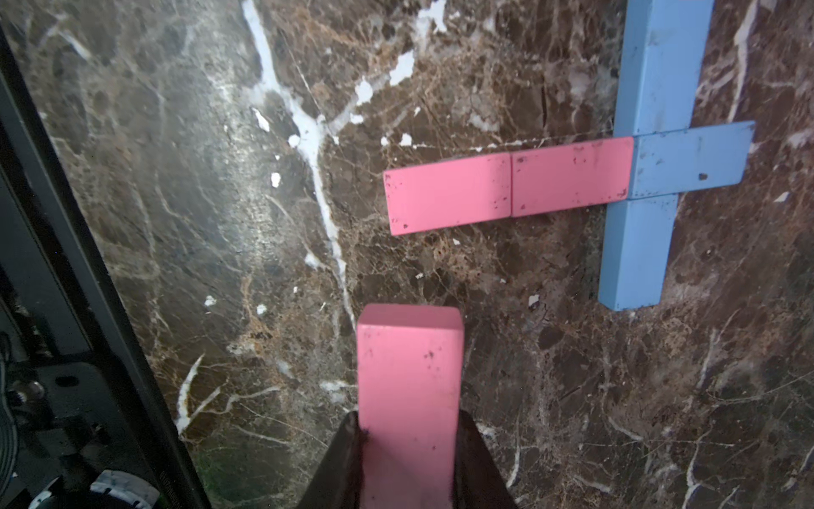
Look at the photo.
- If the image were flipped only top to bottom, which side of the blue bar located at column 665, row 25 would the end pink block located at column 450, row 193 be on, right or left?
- Left
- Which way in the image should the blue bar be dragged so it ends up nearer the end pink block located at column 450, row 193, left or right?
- Left
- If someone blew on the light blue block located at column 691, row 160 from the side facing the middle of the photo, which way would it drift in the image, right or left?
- Right
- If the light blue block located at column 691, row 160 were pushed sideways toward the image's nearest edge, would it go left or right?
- Right
